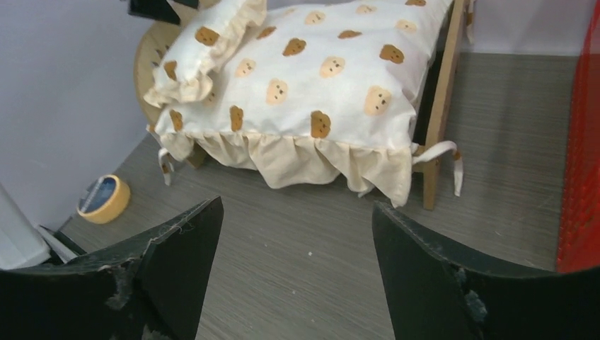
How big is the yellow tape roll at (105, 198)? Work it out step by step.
Real span ~ 10.5 cm
Edge pixels: (89, 221), (120, 180)
Span in pixels = sqrt((120 - 89)**2 + (221 - 180)**2) = 51 px
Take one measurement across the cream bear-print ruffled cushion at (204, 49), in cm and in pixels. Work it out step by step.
Real span ~ 8.5 cm
Edge pixels: (182, 32), (223, 64)
Span in pixels = sqrt((223 - 182)**2 + (64 - 32)**2) = 52 px
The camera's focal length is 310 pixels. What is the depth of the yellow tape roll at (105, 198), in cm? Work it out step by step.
Distance = focal length * real span / span in pixels = 310 * 10.5 / 51 = 63.8 cm
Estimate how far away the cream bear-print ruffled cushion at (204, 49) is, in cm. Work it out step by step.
Distance = focal length * real span / span in pixels = 310 * 8.5 / 52 = 50.7 cm
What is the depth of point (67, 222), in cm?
74.9
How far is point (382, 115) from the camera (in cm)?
37.5
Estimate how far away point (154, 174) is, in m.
0.713
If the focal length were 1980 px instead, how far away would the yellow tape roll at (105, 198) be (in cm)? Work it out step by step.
Distance = focal length * real span / span in pixels = 1980 * 10.5 / 51 = 407.6 cm
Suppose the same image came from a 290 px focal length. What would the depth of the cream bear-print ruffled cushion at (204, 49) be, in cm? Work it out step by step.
Distance = focal length * real span / span in pixels = 290 * 8.5 / 52 = 47.4 cm
